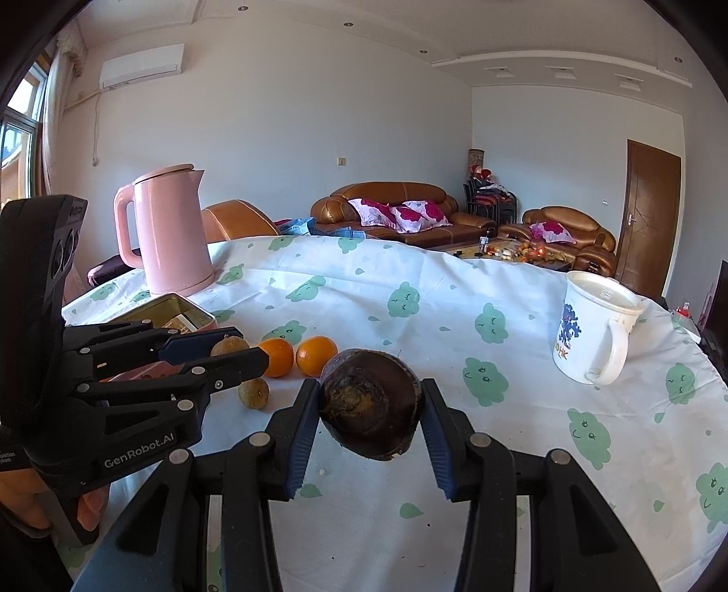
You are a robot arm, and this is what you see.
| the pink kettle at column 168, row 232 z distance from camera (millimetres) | 367 |
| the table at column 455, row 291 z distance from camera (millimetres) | 363 |
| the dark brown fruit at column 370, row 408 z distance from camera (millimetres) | 101 |
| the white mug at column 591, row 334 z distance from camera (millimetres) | 203 |
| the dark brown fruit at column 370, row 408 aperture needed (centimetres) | 4.2 |
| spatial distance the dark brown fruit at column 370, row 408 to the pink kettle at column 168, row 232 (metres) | 0.461 |
